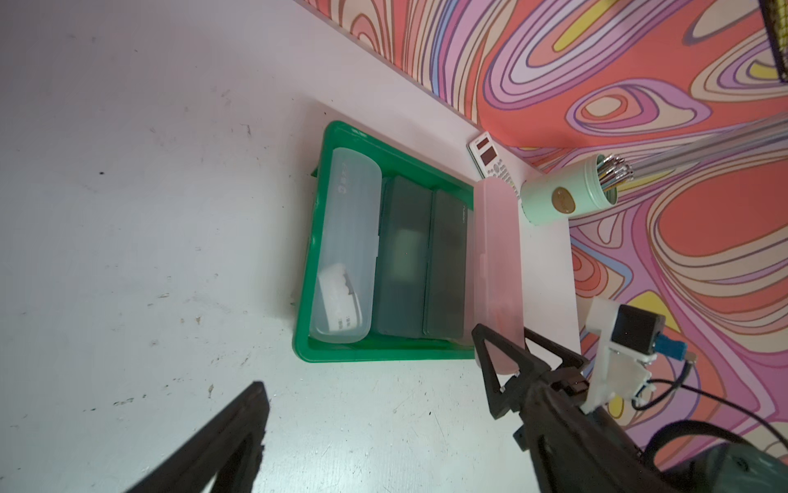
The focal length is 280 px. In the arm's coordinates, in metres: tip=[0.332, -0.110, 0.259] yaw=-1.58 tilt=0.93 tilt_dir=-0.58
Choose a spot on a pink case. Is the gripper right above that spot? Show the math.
Pink case: at (496, 303)
Spot straight below the gripper: (258, 348)
Offset right in the picture ≈ 0.227 m
Offset up in the picture ≈ 0.045 m
Picture right, in the arm's axes = (cos(yaw), sin(yaw)) = (cos(-1.58), sin(-1.58)) = (-0.009, -1.000)
Picture up, in the arm's axes = (-sin(yaw), cos(yaw)) = (1.000, -0.009)
Move = offset right × picture right + offset up × picture up = 0.227 × (-0.009, -1.000) + 0.045 × (1.000, -0.009) = (0.043, -0.227) m
New position = tip + move = (0.332, -0.110) + (0.043, -0.227) = (0.375, -0.337) m
Distance to move = √(0.043² + (-0.227)²) = 0.231 m
Lined up (within 0.02 m)? 0.231 ≥ 0.02, so no
